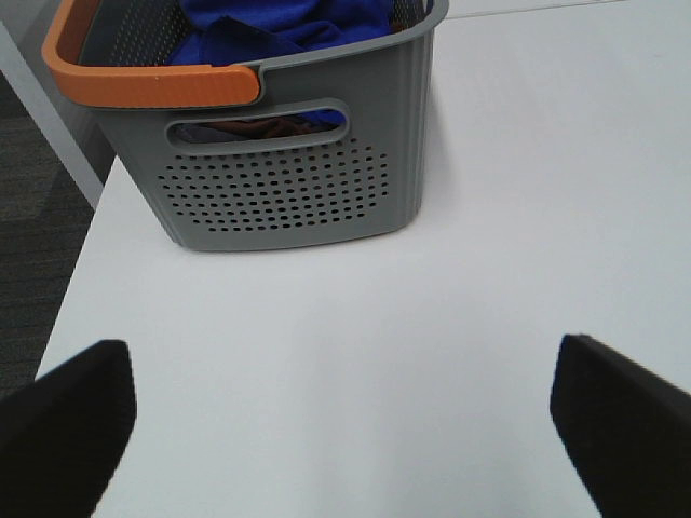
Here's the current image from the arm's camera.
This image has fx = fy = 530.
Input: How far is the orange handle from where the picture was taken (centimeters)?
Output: 31.3 cm
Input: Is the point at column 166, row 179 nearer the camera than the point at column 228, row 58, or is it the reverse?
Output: the point at column 166, row 179
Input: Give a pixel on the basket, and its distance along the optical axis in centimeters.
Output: column 293, row 183, 39.3 cm
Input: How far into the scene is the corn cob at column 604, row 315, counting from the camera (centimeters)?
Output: not in view
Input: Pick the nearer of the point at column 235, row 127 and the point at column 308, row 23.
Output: the point at column 235, row 127
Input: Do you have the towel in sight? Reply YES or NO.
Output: YES
